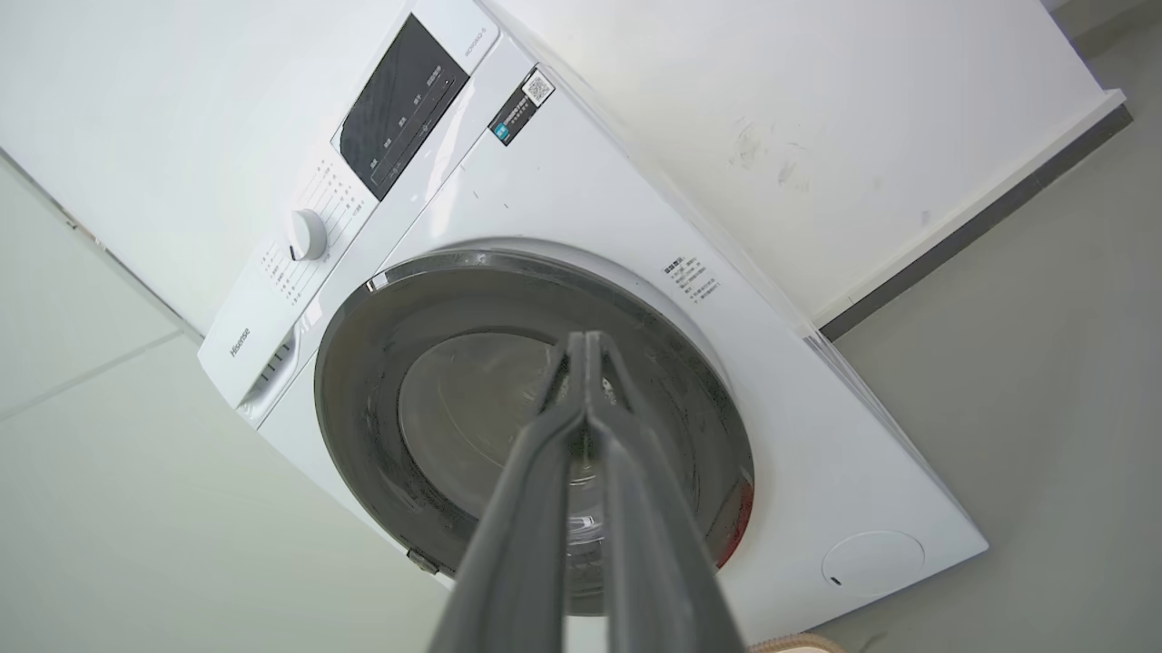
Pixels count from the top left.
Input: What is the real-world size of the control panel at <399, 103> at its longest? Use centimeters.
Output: 14.9
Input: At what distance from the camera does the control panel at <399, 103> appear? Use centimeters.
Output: 41.3
